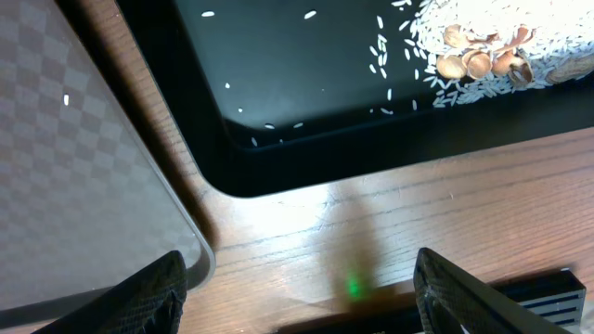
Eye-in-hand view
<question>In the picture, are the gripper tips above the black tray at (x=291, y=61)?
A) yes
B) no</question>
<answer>B)</answer>
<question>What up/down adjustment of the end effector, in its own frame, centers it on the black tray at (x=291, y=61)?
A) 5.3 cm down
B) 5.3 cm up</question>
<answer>B)</answer>
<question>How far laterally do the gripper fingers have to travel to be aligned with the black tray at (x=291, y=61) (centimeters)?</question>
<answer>0.2 cm left</answer>
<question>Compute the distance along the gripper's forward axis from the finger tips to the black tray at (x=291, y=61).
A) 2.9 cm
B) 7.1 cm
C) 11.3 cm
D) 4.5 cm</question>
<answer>C)</answer>
